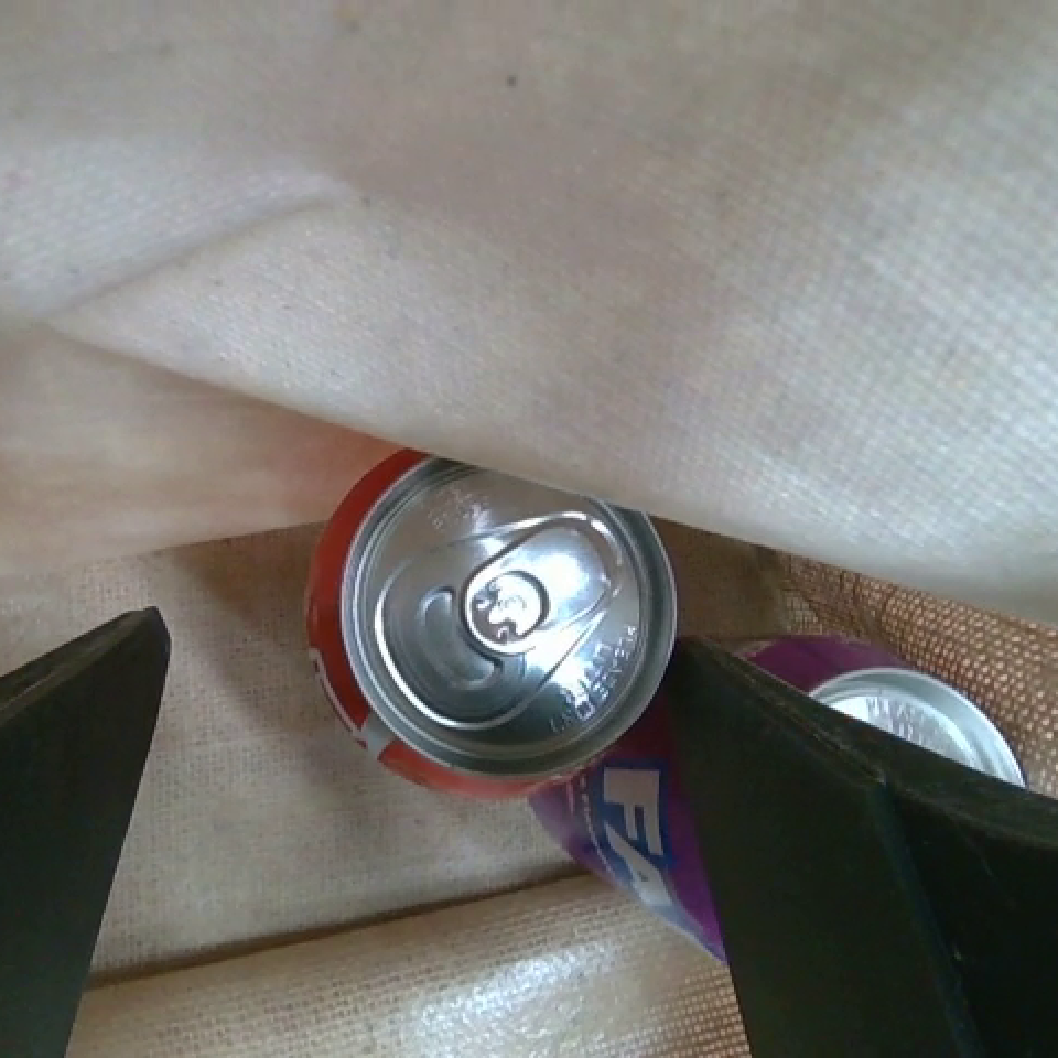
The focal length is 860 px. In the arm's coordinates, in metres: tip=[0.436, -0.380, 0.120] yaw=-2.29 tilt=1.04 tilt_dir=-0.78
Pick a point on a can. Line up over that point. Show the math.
Can: pixel (494, 611)
Going straight down, the gripper lands at: (412, 643)
Error right in the image: about 0.011 m
Error up in the image: about 0.004 m
Image right, in the arm's axes = (cos(yaw), sin(yaw)) = (cos(-2.29), sin(-2.29)) = (-0.659, -0.752)
Image up, in the arm's axes = (-sin(yaw), cos(yaw)) = (0.752, -0.659)
Move = error right * image right + error up * image up = 0.011 * (-0.659, -0.752) + 0.004 * (0.752, -0.659) = (-0.004, -0.011) m
Target = tip + move = (0.436, -0.380) + (-0.004, -0.011) = (0.432, -0.391) m
Length of the move = sqrt((-0.004)^2 + (-0.011)^2) = 0.012 m
Lined up before moving (within 0.02 m)? 0.012 < 0.02, so yes
